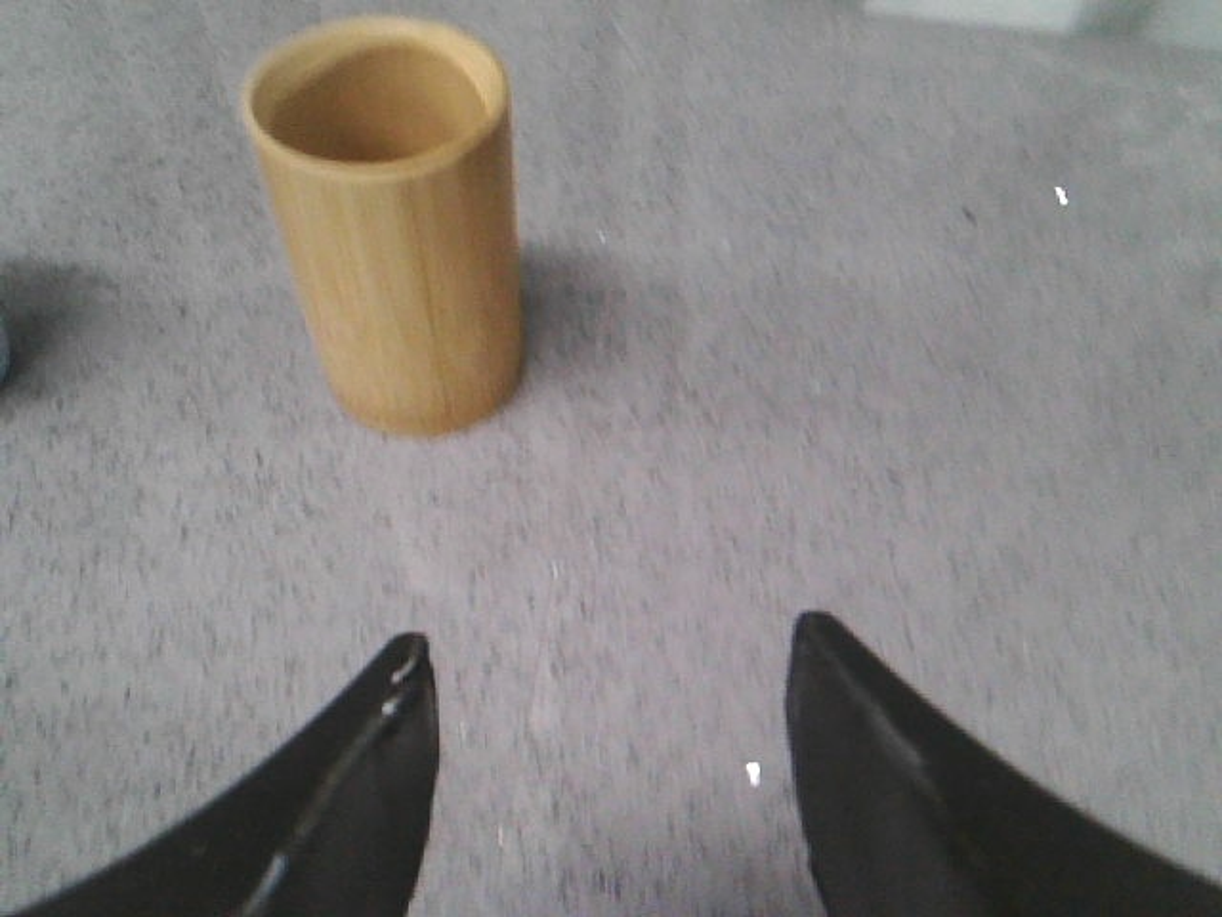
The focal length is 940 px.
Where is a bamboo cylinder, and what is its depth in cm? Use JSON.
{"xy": [375, 115], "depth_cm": 31.9}
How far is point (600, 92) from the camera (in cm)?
50.3
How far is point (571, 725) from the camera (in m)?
0.30
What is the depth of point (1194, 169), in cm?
48.6
